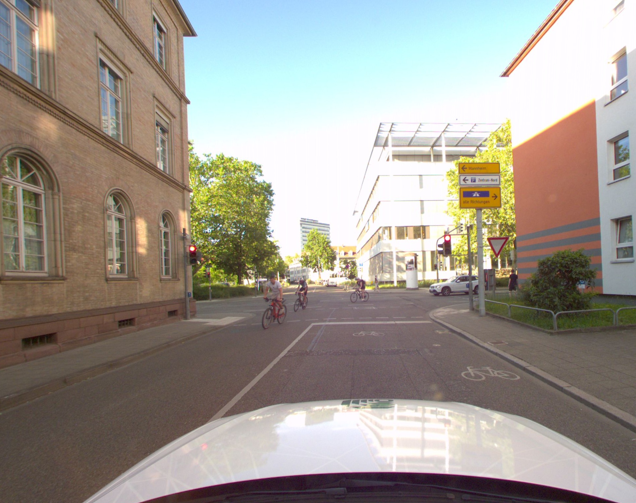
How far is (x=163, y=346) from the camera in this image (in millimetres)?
8887

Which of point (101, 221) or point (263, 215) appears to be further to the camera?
point (263, 215)

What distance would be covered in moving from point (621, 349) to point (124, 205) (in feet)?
45.9

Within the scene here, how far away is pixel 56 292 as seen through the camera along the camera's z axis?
28.3ft

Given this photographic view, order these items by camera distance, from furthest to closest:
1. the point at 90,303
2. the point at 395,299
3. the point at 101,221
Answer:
the point at 395,299 → the point at 101,221 → the point at 90,303

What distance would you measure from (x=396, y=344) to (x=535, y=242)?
37.8 ft

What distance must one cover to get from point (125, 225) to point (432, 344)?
1063 cm

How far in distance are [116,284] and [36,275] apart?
8.25 feet

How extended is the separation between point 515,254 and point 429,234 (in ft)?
97.6

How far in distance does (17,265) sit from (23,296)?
0.80 meters

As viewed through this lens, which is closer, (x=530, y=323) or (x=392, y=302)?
(x=530, y=323)

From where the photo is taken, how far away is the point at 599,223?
1053cm

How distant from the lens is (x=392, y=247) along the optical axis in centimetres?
4623

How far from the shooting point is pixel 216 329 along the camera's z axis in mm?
11987

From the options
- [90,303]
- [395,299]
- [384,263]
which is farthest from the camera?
[384,263]

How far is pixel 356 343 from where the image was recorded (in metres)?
7.44

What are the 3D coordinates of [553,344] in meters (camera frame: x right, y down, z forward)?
(4.88, 1.87, 5.85)

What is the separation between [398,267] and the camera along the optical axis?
151 ft

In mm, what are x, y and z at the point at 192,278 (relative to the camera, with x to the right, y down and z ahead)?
(-5755, 1319, 16033)

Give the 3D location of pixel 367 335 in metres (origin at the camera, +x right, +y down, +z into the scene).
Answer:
(1.41, 2.27, 8.48)

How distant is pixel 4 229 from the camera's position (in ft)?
24.8

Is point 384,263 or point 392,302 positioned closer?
point 392,302

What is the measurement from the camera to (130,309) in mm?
11241
